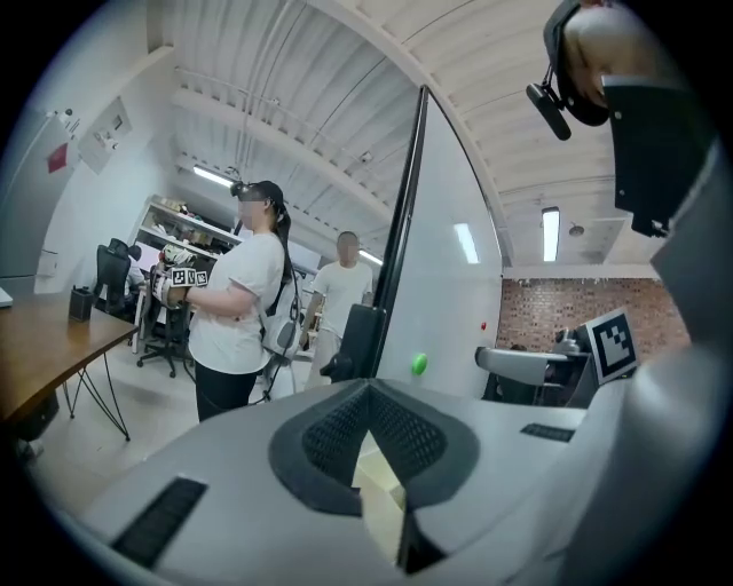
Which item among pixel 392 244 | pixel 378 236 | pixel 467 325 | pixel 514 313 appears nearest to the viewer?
pixel 392 244

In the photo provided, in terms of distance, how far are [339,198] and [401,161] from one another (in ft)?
5.073

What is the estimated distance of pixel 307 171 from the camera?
2.541 m

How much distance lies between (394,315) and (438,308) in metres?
0.133

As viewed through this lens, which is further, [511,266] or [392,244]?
[511,266]

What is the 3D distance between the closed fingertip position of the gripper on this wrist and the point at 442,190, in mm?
365

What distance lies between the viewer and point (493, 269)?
2.630ft

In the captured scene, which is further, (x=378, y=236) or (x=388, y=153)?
(x=378, y=236)

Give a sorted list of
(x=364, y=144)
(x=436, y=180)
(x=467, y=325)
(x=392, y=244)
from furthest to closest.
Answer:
1. (x=364, y=144)
2. (x=467, y=325)
3. (x=436, y=180)
4. (x=392, y=244)

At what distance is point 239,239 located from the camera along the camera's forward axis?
2.979m

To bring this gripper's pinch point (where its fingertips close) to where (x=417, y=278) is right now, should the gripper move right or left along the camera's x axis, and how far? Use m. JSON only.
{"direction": "right", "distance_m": 0.065}

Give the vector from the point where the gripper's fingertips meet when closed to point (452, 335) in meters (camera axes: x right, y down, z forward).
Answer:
(0.188, 0.048, 0.255)

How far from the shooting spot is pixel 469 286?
1.462 ft

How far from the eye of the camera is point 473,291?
1.596 ft

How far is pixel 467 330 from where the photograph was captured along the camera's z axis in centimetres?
45.7

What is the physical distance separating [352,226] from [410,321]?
4.312 m

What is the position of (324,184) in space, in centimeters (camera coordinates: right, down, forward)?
(-76.5, -195.1, 284.5)

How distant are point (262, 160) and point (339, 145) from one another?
59.13 inches

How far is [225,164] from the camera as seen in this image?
2346mm

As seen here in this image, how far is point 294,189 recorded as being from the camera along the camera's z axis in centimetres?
308.1

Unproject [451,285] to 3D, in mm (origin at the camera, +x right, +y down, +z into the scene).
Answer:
(180, -12, 346)

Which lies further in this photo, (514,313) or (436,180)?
(514,313)

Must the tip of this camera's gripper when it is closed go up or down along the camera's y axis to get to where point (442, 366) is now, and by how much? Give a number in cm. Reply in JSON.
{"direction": "down", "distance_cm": 10.5}

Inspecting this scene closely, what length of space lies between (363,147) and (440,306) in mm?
2510

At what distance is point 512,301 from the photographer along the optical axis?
3.158m

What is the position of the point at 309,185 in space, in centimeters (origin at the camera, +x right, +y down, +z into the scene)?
(-107.8, -200.7, 292.5)

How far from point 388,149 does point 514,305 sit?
3831 millimetres
